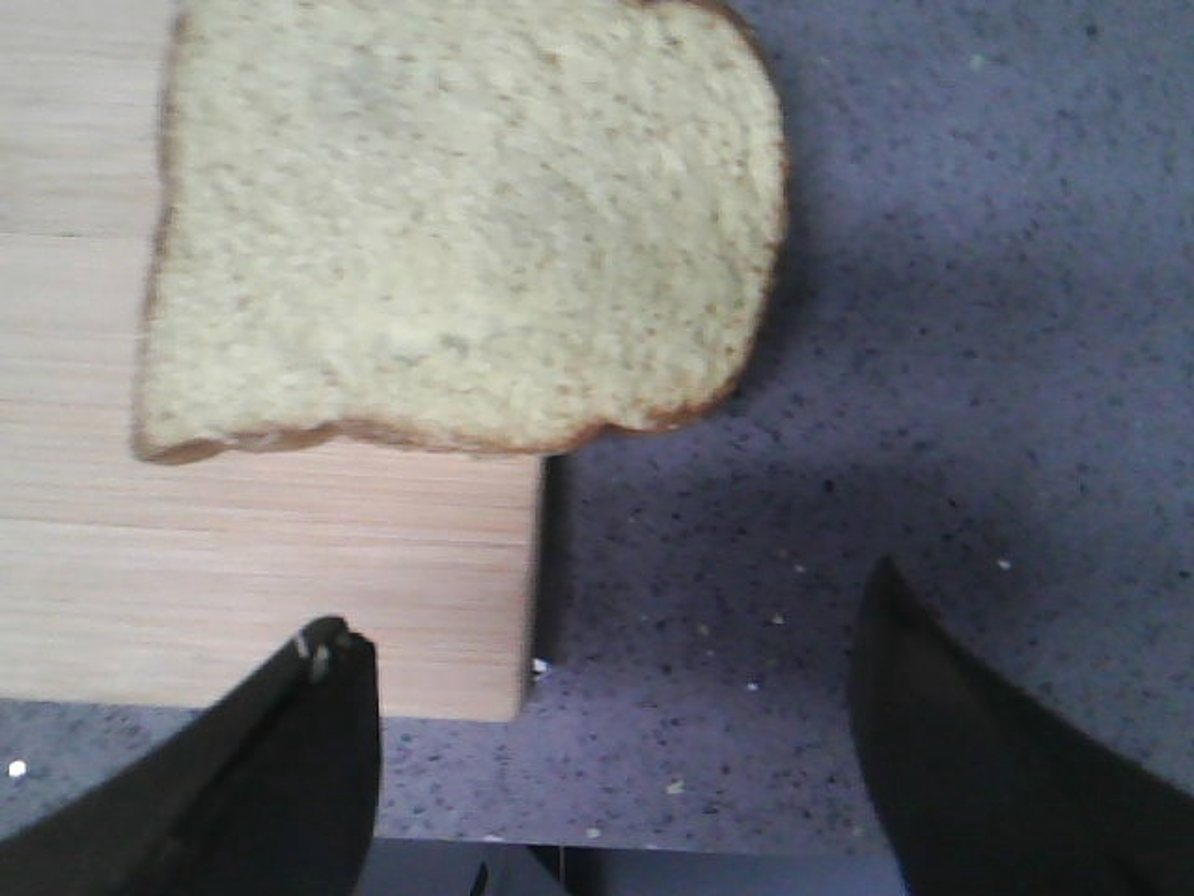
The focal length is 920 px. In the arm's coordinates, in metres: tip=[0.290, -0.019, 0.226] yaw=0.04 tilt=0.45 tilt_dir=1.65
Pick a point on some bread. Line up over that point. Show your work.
Bread: pixel (467, 224)
Spot straight below the gripper: (621, 591)
Gap right in the image ≈ -0.034 m
Gap up in the image ≈ 0.089 m
Image right, in the arm's axes = (cos(yaw), sin(yaw)) = (cos(0.04), sin(0.04)) = (0.999, 0.040)
Image up, in the arm's axes = (-sin(yaw), cos(yaw)) = (-0.040, 0.999)
Move = gap right · image right + gap up · image up = -0.034 · (0.999, 0.040) + 0.089 · (-0.040, 0.999) = (-0.038, 0.088) m
New position = tip + move = (0.290, -0.019) + (-0.038, 0.088) = (0.252, 0.069) m
Length of the move = √((-0.038)² + 0.088²) = 0.096 m
Lined up before moving (within 0.02 m)? 0.096 ≥ 0.02, so no
